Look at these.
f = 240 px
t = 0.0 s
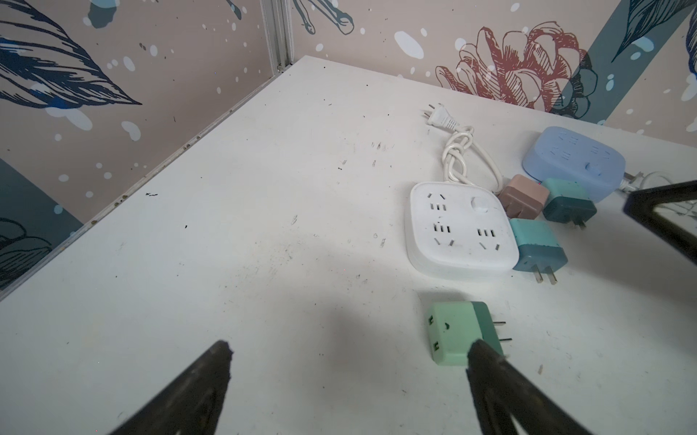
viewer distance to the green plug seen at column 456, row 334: 7 inches
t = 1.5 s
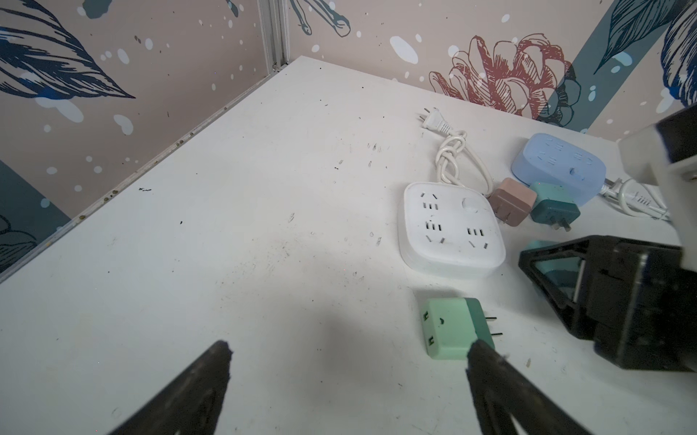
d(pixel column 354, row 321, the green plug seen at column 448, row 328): 3 inches
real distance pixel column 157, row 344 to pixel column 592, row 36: 26 inches
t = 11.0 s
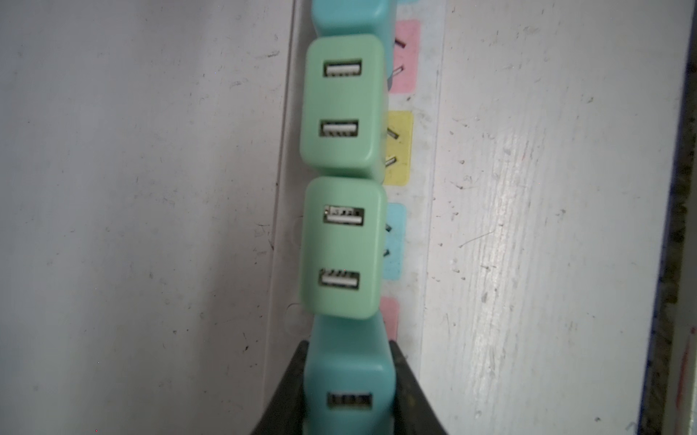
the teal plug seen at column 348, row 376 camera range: 3 inches
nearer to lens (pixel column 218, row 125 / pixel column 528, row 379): Pixel column 528, row 379
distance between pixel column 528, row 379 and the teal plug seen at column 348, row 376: 5 inches
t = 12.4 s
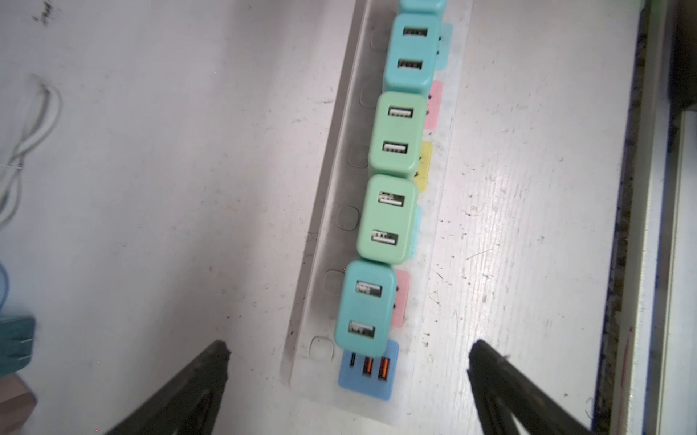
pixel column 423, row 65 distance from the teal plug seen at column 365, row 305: 5 inches
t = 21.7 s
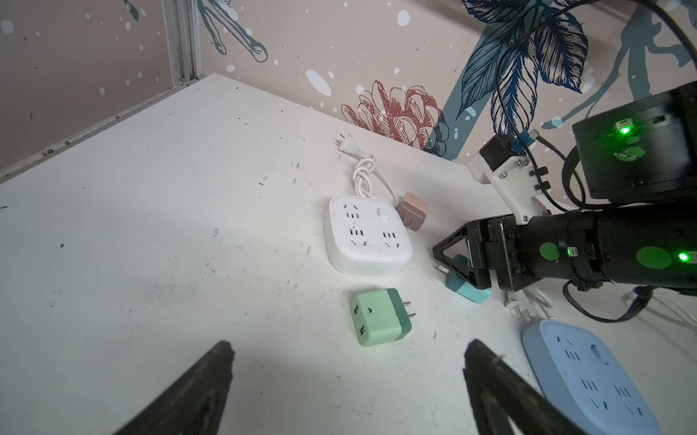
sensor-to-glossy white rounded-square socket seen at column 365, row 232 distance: 11 inches
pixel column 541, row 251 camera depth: 9 inches
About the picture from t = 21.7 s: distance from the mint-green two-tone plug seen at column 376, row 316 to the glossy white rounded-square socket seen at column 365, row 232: 4 inches
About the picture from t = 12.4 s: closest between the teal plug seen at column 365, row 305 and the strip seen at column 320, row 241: The teal plug
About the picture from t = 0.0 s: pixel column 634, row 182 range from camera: 12 inches
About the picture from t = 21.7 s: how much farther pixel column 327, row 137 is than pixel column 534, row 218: 9 inches
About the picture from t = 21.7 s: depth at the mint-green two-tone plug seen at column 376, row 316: 9 inches
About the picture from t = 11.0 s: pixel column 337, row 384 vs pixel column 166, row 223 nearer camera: Pixel column 337, row 384
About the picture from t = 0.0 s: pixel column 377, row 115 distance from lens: 16 inches
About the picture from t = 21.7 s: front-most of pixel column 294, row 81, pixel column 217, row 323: Pixel column 217, row 323
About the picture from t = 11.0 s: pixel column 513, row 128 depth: 5 inches
